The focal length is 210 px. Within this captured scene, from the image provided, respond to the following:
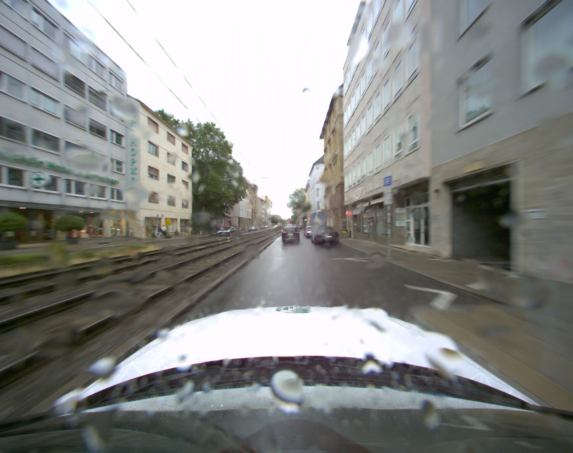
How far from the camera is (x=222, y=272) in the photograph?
683cm

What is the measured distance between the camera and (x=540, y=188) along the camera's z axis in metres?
5.25

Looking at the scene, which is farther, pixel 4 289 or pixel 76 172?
pixel 76 172

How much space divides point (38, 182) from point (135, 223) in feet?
33.4

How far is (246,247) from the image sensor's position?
50.7ft

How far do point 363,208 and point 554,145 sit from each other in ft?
47.0

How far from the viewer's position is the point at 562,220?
482cm

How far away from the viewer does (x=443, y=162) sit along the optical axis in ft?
28.3

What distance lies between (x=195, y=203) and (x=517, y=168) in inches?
1831

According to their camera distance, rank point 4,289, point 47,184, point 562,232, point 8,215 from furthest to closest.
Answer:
point 47,184, point 8,215, point 4,289, point 562,232

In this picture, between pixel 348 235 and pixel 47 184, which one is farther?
pixel 348 235

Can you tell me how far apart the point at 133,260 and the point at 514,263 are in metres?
14.0

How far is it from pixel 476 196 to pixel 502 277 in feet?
16.4

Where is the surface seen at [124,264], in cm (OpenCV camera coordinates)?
(-696, 164, 897)

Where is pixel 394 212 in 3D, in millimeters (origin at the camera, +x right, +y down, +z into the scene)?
(6489, -763, 13412)

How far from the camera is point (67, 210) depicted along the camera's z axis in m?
18.8

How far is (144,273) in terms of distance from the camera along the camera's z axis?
6.96 m

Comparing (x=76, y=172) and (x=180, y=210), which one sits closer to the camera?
(x=76, y=172)

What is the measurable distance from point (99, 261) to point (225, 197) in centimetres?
3606

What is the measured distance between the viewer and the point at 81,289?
5.34 metres

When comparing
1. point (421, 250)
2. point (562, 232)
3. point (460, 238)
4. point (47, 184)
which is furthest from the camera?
point (47, 184)

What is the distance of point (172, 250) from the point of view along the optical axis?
13.2 m

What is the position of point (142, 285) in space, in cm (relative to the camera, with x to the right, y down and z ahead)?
(-405, 162, 585)
